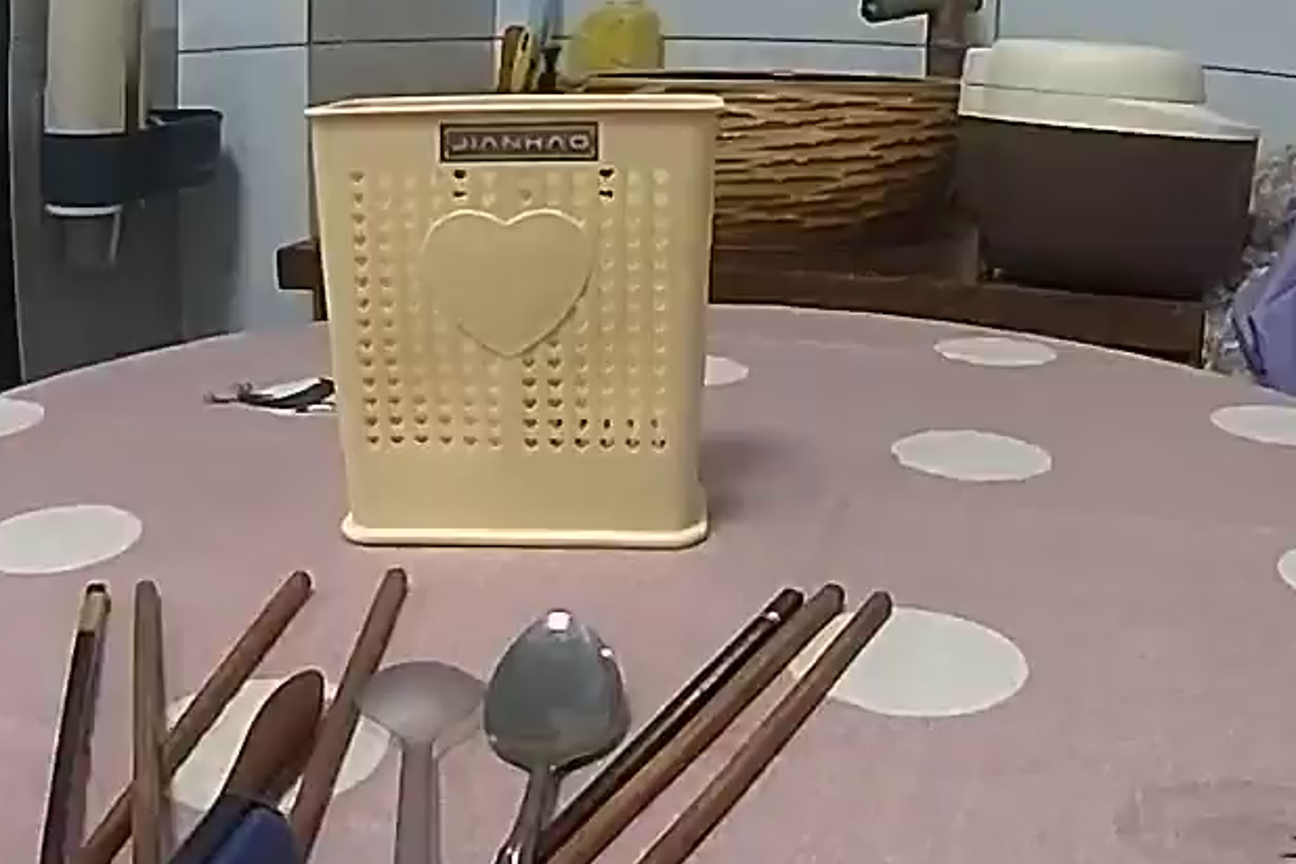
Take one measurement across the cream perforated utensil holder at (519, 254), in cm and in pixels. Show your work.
True size ≈ 13.0 cm
Edges: (330, 320), (705, 320)
Apparent size = 705 - 330 = 375 px
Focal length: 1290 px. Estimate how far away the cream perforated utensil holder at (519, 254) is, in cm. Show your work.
Depth = focal length * true size / apparent size = 1290 * 13.0 / 375 = 44.7 cm
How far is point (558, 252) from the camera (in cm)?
41.7
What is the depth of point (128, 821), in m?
0.267
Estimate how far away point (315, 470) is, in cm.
51.5
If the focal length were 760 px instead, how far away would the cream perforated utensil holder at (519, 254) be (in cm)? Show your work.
Depth = focal length * true size / apparent size = 760 * 13.0 / 375 = 26.3 cm
